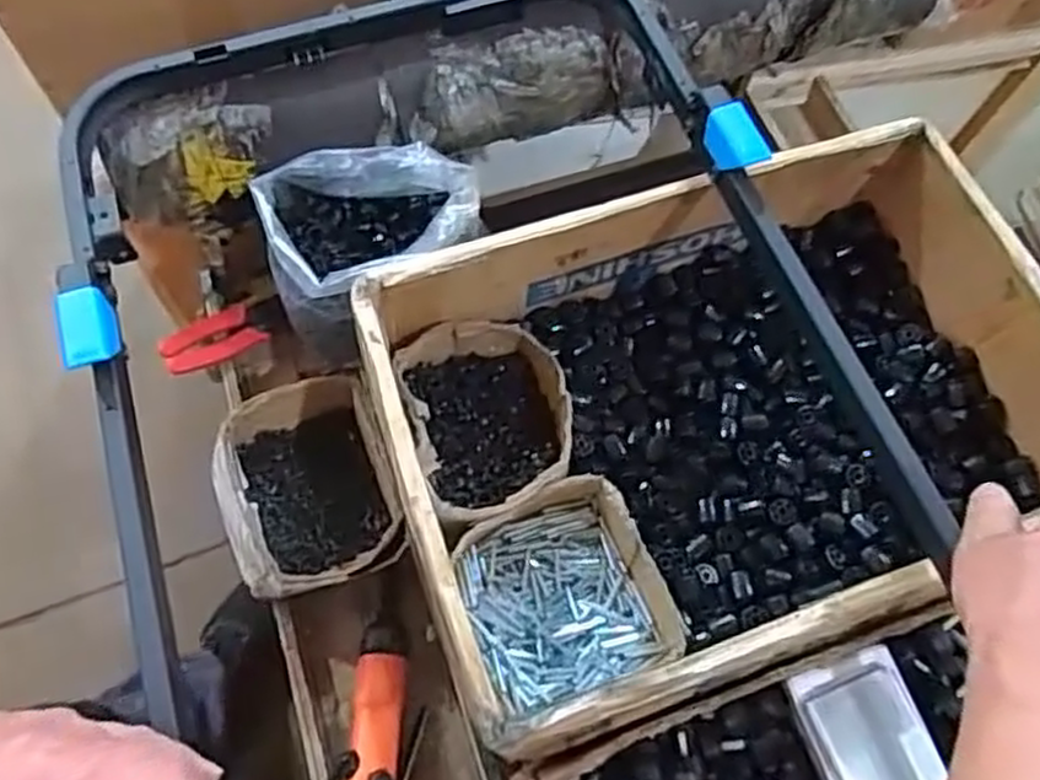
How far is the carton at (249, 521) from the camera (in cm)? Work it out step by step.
Edge pixels: (277, 386), (331, 587)
Actual size ≈ 18.0 cm
Size in pixels = sqrt((331 - 277)^2 + (587 - 386)^2) = 208 px
Focal length ≈ 860 px
Depth = focal length * actual size / size in pixels = 860 * 18.0 / 208 = 74.4 cm
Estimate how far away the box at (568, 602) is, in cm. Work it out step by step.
Edge pixels: (500, 516), (586, 698)
Actual size ≈ 15.9 cm
Size in pixels = sqrt((586 - 500)^2 + (698 - 516)^2) = 201 px
Depth = focal length * actual size / size in pixels = 860 * 15.9 / 201 = 68.0 cm
